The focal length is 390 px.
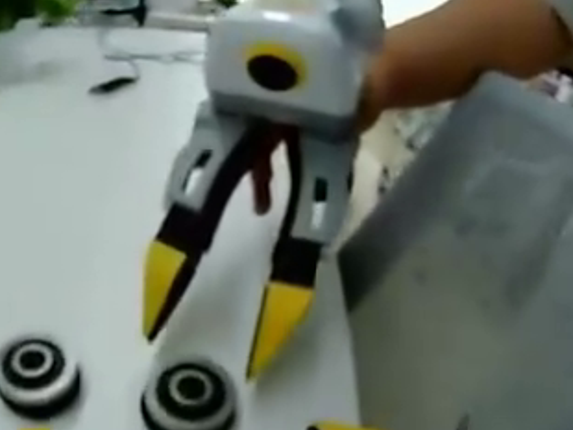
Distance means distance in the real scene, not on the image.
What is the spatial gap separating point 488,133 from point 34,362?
0.30 metres

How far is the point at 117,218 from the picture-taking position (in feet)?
0.94

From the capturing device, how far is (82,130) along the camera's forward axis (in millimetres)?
431

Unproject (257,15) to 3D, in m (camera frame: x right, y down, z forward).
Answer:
(-0.007, -0.084, 0.151)

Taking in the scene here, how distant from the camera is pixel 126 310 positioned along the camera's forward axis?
209 mm

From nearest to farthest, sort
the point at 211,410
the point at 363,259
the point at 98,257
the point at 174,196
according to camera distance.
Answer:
1. the point at 211,410
2. the point at 174,196
3. the point at 98,257
4. the point at 363,259

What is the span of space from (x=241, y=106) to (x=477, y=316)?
0.589 ft

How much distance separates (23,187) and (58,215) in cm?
6.5

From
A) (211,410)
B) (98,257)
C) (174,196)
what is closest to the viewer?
(211,410)

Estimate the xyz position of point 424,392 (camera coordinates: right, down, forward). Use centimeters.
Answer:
(9.2, 10.4, 21.8)

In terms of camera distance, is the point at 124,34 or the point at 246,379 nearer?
the point at 246,379

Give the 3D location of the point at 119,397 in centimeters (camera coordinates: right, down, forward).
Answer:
(-7.6, 8.8, 16.0)

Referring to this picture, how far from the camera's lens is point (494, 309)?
0.670 feet

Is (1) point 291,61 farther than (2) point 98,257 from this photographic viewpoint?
No

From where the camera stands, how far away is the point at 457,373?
0.21 meters

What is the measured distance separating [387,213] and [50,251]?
0.25 meters

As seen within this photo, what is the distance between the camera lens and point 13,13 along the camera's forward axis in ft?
1.76

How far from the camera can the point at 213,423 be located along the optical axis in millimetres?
148

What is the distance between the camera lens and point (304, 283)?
0.594 feet

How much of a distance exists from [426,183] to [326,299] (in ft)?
0.38

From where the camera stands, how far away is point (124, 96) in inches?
22.94

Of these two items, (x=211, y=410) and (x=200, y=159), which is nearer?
(x=211, y=410)

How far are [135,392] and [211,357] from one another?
0.152 feet
